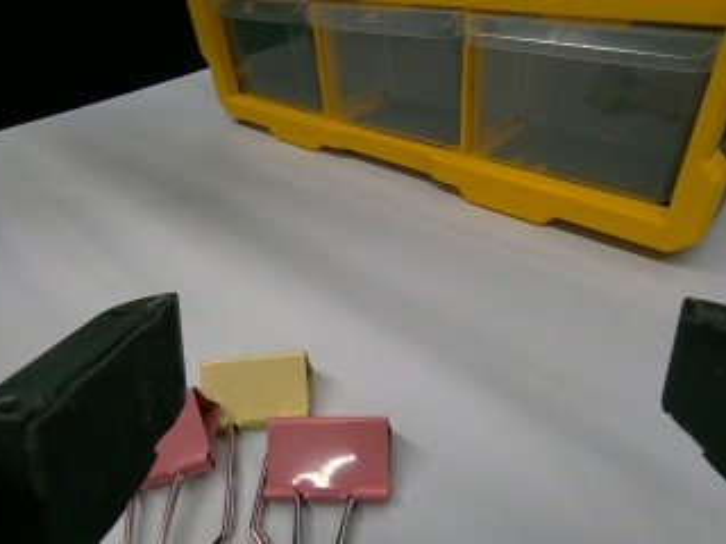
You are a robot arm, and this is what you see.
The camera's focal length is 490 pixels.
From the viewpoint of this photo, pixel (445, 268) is 25 cm away.
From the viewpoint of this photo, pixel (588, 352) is 20 cm away.
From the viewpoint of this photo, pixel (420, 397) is 19 cm away.
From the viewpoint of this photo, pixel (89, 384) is 6 cm away.
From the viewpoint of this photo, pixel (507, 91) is 26 cm away.
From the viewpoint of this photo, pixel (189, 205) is 34 cm away.
